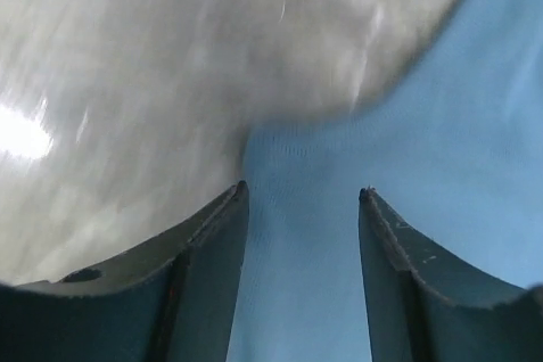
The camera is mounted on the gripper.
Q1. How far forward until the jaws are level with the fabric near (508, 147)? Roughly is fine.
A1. It's 3 inches.

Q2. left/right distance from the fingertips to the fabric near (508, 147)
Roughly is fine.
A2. 4 inches to the right or so.

